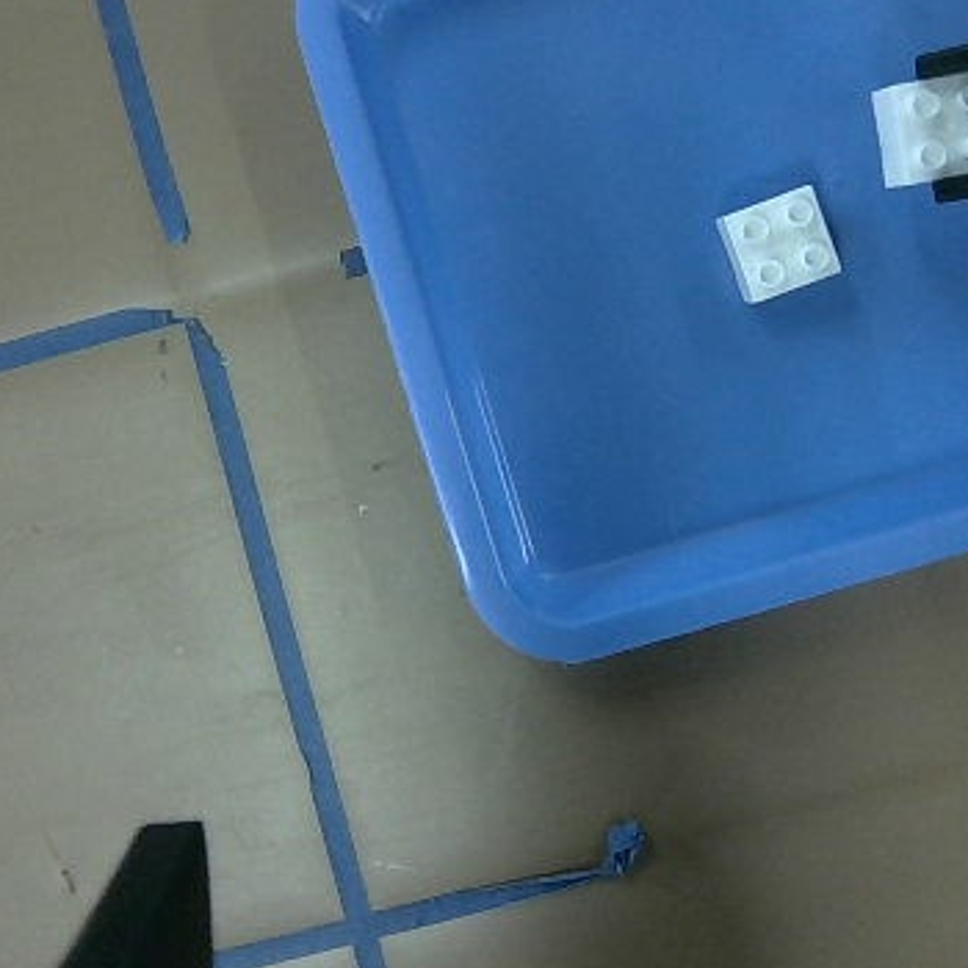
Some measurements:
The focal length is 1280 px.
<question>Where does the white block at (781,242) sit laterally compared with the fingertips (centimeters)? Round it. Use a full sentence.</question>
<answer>The horizontal offset in the image from the tool tip to the white block at (781,242) is 8 centimeters to the right.</answer>
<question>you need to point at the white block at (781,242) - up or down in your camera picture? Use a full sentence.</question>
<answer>Pointing the TCP at the white block at (781,242) means moving it in the image up.</answer>
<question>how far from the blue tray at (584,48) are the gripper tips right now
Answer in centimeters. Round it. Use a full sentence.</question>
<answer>Measured from the fingertips, the blue tray at (584,48) is 35 centimeters away.</answer>
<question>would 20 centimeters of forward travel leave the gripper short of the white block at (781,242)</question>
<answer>yep</answer>
